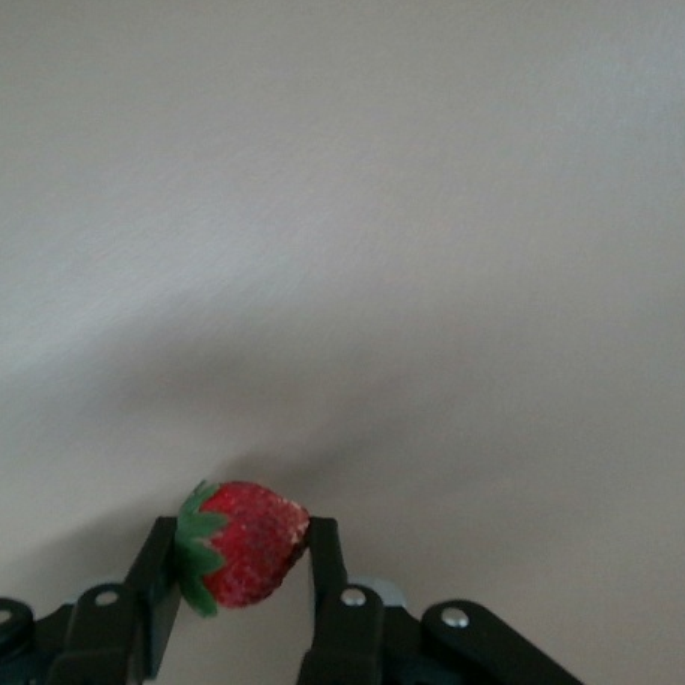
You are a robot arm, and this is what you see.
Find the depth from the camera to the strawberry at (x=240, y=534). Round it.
14 cm from the camera.
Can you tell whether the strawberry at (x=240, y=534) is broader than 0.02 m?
yep
